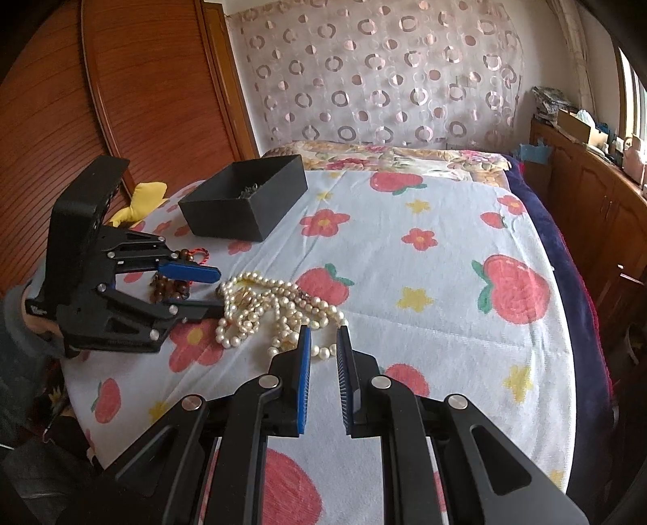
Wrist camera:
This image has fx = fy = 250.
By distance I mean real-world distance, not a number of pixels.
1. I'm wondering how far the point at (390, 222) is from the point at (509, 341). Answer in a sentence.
Measured in 3D, the distance from the point at (509, 341) to the point at (390, 222) is 17.2cm.
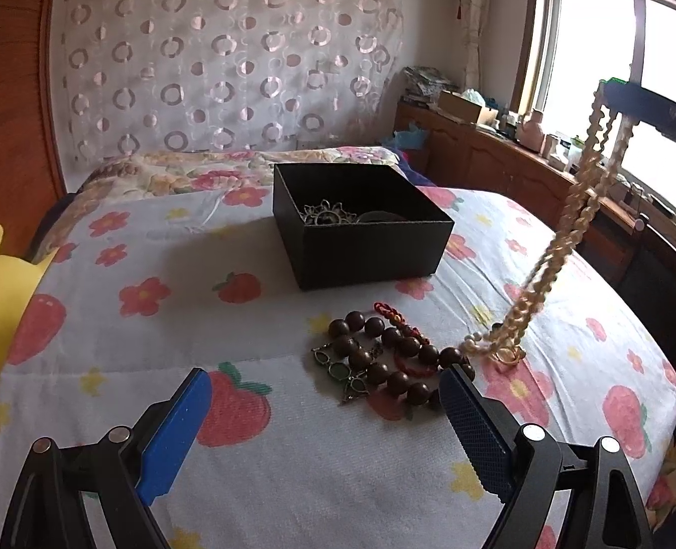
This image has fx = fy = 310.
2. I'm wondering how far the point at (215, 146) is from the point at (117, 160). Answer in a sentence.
Measured in 3D, the distance from the point at (117, 160) to the point at (215, 146) is 92.0cm.
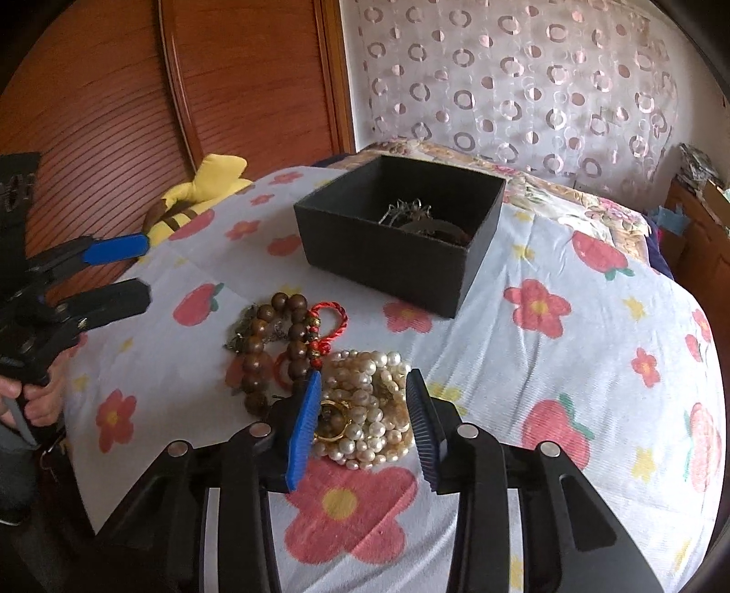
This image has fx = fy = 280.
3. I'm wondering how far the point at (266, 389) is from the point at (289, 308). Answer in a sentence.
Measured in 3D, the distance from the point at (289, 308) to the point at (266, 389) is 5.9cm.
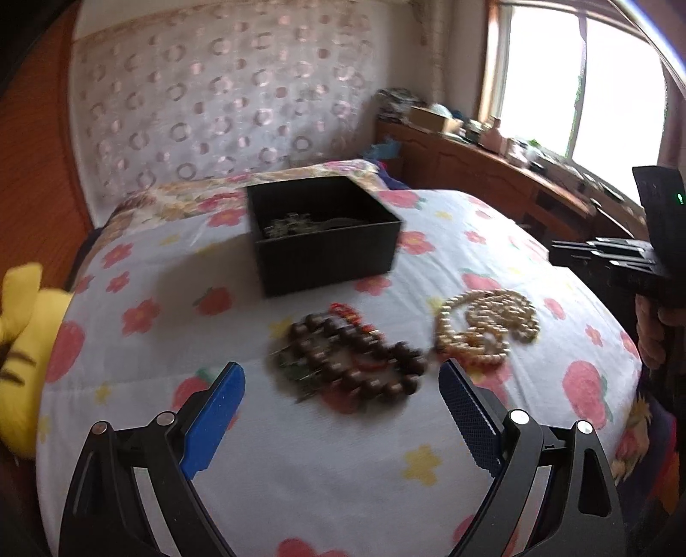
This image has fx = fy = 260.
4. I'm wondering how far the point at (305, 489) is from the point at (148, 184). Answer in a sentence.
Measured in 3D, the distance from the point at (148, 184) to the point at (305, 489) is 219.8cm.
